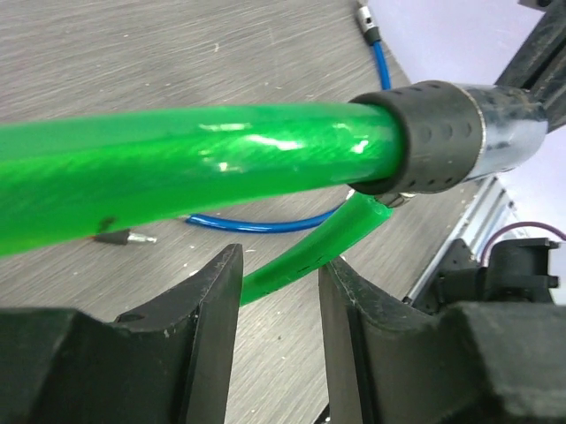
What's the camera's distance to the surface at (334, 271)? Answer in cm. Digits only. 11.2
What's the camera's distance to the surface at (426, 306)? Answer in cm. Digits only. 46.1
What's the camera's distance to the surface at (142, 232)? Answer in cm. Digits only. 31.5
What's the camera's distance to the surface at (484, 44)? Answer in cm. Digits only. 56.2
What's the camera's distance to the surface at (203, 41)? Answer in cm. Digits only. 40.8
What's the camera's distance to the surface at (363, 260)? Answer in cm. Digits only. 44.1
